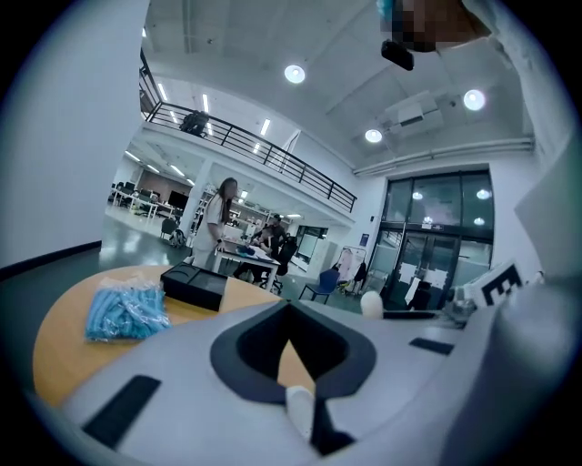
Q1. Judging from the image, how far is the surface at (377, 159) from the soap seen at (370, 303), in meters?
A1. 6.152 m

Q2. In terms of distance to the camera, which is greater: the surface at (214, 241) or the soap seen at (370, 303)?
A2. the surface at (214, 241)

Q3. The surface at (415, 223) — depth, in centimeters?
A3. 349.5 cm

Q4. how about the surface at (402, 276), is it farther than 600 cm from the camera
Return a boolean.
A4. false

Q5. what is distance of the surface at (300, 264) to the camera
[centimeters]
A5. 573.8 cm

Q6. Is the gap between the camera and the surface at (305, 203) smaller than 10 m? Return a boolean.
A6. true

